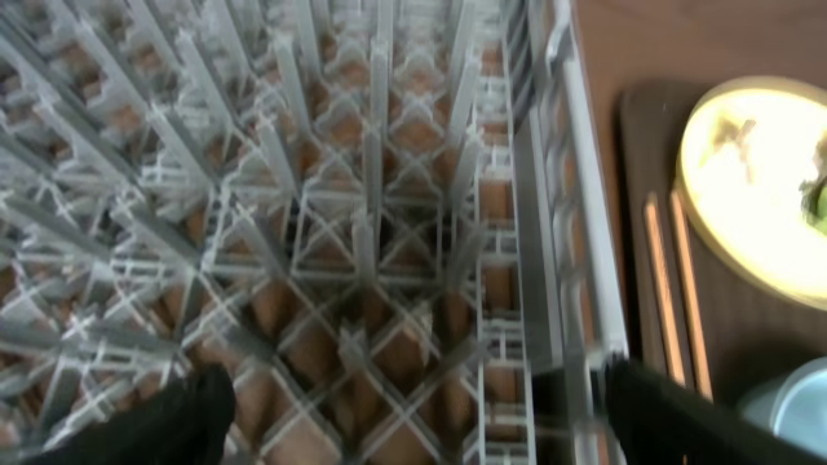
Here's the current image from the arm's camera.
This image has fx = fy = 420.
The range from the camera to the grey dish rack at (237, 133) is 12 inches.
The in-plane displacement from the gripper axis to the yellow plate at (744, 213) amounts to 10 inches to the right and 2 inches down.
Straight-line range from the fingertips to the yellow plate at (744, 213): 13 inches.
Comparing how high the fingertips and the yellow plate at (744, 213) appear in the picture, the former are lower.
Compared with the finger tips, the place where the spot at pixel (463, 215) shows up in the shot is higher.
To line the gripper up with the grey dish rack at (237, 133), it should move 5 inches to the left and 0 inches up.
